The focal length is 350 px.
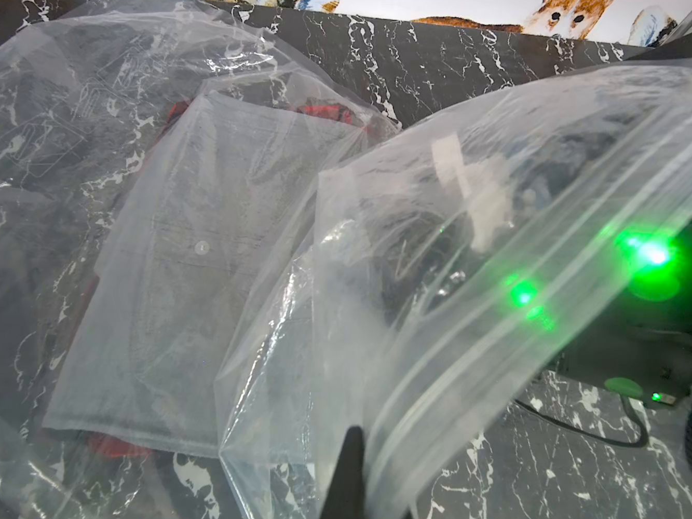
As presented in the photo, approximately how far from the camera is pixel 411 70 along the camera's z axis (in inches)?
18.23

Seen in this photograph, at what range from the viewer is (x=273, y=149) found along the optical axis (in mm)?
368

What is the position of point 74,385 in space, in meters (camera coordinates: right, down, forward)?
(-0.198, 0.086, 0.271)

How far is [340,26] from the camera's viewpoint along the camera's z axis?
0.48m

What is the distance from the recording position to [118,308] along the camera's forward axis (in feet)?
0.97

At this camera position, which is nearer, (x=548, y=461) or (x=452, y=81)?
(x=548, y=461)

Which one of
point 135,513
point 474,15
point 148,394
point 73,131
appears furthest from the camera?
point 474,15

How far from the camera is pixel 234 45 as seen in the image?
1.427 ft

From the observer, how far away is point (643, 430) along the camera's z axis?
0.31 metres

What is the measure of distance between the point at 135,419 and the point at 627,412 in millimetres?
421

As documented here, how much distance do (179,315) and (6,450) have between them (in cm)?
12.8

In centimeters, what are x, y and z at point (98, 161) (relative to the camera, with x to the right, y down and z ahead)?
(-23.6, -8.9, 34.8)

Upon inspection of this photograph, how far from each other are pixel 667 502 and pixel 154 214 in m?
0.51

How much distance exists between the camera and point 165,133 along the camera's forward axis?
0.36 metres

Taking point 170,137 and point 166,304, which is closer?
point 166,304

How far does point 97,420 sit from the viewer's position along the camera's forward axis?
264mm

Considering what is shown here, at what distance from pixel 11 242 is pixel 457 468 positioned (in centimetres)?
40.7

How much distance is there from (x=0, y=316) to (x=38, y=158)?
0.14 m

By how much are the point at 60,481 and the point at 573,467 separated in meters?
0.39

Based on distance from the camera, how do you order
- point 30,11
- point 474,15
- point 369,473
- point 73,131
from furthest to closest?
1. point 474,15
2. point 30,11
3. point 73,131
4. point 369,473

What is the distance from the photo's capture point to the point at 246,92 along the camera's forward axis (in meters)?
0.40

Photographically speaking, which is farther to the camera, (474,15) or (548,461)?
(474,15)

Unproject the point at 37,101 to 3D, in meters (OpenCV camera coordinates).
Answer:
(-0.311, -0.151, 0.367)
